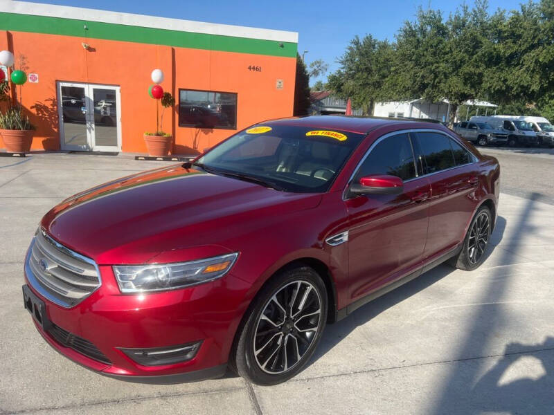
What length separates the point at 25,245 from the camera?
4.95 metres

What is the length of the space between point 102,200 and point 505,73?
73.3 ft

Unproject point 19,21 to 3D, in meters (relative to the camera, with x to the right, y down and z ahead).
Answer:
(-7.91, -5.70, 12.99)

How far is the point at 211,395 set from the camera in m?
2.63

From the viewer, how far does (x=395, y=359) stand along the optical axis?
3156 millimetres

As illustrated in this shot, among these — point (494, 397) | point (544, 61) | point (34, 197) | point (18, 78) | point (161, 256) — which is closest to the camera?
point (161, 256)

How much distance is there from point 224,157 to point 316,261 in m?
1.59

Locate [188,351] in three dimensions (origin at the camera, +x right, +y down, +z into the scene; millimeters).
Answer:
(-483, 784, 2301)

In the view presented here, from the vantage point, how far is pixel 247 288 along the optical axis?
2355mm

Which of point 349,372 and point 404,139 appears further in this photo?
point 404,139

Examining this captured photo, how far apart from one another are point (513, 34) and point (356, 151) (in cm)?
2153

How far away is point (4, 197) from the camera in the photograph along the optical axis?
7145mm

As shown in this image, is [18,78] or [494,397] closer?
[494,397]

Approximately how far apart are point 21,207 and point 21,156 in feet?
22.0

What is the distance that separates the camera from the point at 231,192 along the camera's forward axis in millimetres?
2971

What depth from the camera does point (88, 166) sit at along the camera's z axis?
11016 mm

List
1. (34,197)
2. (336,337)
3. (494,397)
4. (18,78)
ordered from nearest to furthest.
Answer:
(494,397) → (336,337) → (34,197) → (18,78)

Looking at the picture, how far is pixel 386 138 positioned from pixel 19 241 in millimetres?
4417

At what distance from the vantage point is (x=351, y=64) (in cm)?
4047

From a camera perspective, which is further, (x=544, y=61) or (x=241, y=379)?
(x=544, y=61)

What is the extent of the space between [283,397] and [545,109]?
54.8 metres

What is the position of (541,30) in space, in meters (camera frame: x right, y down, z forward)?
(11.85, -7.92, 18.95)

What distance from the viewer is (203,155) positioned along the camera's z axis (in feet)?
13.8
